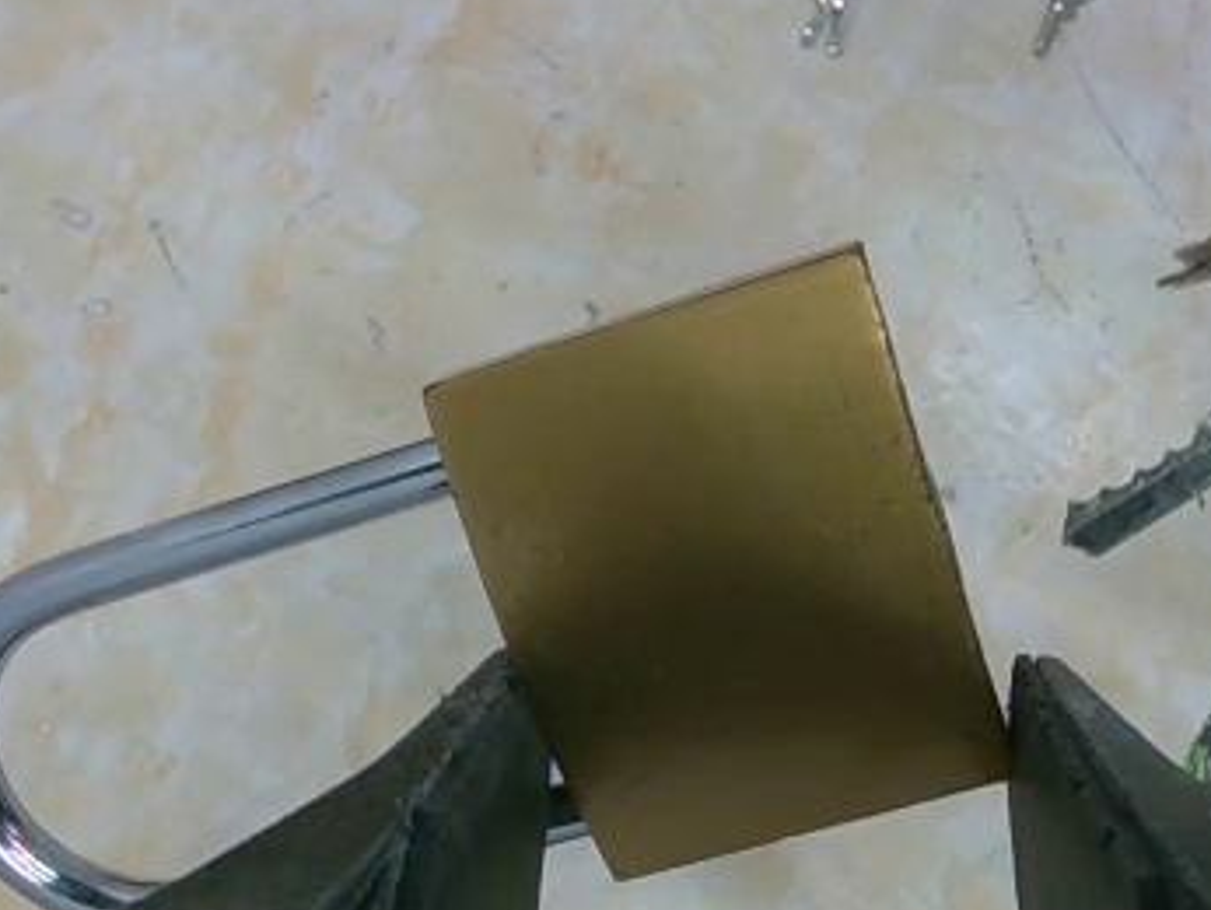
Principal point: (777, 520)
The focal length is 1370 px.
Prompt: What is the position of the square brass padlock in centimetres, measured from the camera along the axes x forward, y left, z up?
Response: (13.1, 0.7, 0.1)

